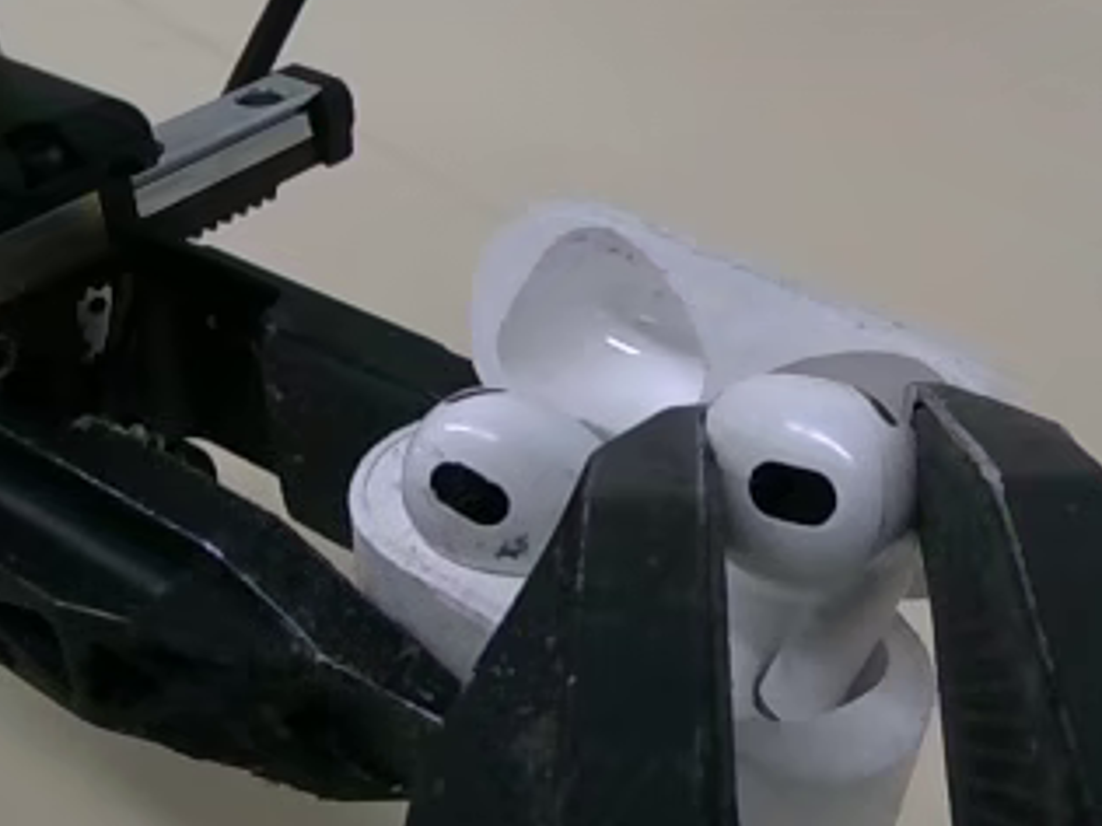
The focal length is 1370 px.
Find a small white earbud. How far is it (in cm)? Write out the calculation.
Position in the image: (491, 467)
Edge pixels: (447, 555), (524, 401)
Apparent size = sqrt((524 - 447)^2 + (555 - 401)^2) = 172 px
True size: about 1.4 cm
Distance from the camera = focal length * true size / apparent size = 1370 * 1.4 / 172 = 11.2 cm
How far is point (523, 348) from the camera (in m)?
0.114
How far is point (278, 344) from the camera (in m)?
0.150
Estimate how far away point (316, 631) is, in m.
0.109
